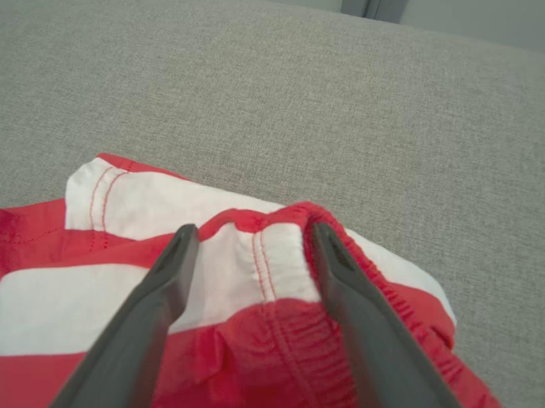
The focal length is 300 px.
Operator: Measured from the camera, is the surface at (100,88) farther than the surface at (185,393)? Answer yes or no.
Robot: Yes
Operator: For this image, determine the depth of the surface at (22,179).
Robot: 0.176 m
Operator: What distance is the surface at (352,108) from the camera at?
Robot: 0.201 m
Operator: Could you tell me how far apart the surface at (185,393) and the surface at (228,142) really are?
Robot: 0.137 m
